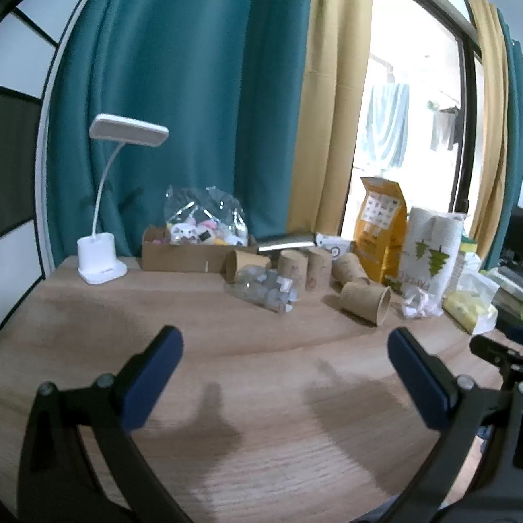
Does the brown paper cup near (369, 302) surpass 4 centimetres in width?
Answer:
yes
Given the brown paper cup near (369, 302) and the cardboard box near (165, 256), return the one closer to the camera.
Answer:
brown paper cup
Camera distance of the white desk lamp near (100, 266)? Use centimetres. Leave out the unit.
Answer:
41.1
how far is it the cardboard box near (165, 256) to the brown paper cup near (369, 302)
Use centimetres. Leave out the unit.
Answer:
41.3
